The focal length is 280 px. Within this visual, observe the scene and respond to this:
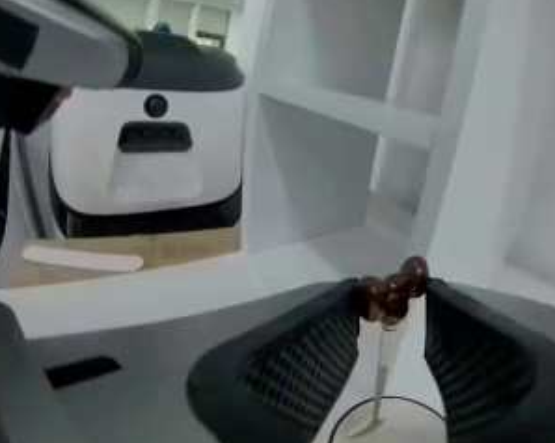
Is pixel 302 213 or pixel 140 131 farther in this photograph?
pixel 140 131

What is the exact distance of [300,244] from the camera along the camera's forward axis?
468 millimetres

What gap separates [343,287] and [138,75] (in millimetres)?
665

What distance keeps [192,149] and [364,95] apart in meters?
0.467

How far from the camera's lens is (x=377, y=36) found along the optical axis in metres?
0.333

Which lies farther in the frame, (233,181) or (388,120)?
(233,181)

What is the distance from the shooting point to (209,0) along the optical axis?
13.413 ft

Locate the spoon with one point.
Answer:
[380, 363]

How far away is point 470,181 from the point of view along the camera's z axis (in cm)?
13.7

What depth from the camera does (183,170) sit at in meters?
0.724

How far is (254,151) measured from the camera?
0.361m

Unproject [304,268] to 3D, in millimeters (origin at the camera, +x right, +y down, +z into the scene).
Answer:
(37, 68, 422)

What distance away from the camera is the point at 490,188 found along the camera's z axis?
0.528ft

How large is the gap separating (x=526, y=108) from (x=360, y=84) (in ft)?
0.877

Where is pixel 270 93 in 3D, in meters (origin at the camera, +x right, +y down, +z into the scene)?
(-0.014, -0.136, 0.297)

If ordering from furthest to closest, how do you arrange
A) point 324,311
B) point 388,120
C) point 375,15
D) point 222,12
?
point 222,12, point 375,15, point 388,120, point 324,311

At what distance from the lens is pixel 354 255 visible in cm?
44.1

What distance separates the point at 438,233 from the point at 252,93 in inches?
10.89
